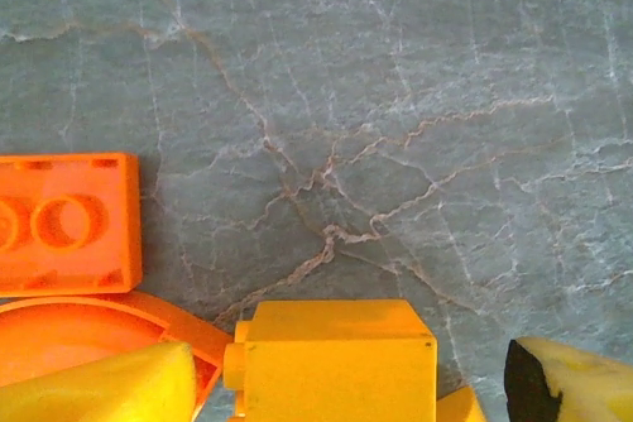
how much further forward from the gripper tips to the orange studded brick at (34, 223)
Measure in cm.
about 2.5 centimetres

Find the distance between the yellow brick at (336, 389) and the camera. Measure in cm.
about 9.8 centimetres

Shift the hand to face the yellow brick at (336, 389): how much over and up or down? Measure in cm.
left 0.1 centimetres, then down 0.7 centimetres

